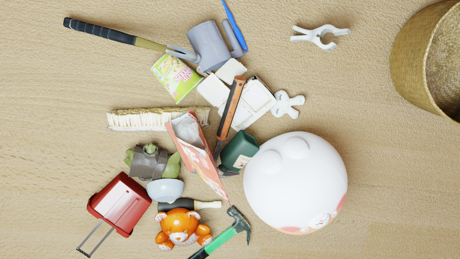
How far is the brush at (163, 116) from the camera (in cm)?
87.0
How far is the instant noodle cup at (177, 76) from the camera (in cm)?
84.3
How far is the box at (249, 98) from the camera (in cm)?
86.1
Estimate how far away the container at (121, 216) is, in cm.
90.8
